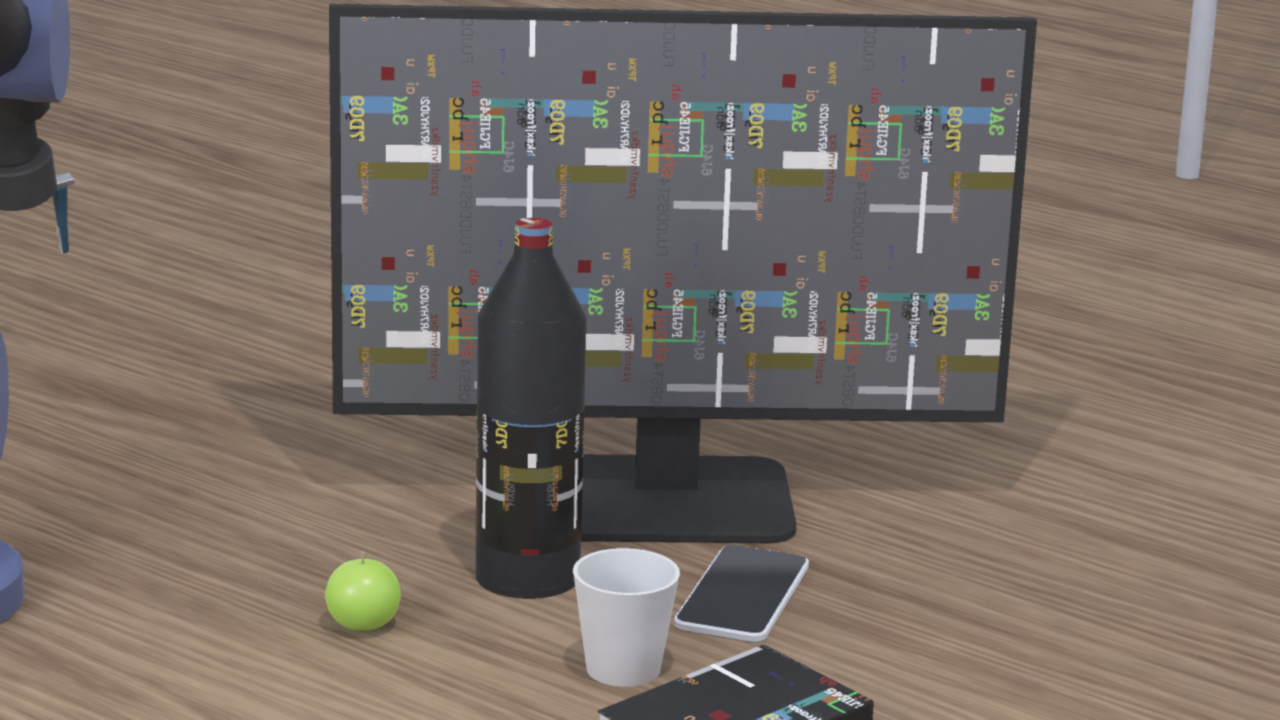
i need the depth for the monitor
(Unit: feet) 8.0
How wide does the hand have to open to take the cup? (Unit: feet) 0.2
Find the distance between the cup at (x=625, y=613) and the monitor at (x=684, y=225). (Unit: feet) 1.3
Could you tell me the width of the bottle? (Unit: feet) 0.3
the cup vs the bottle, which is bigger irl bottle
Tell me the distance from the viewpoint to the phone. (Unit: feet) 7.8
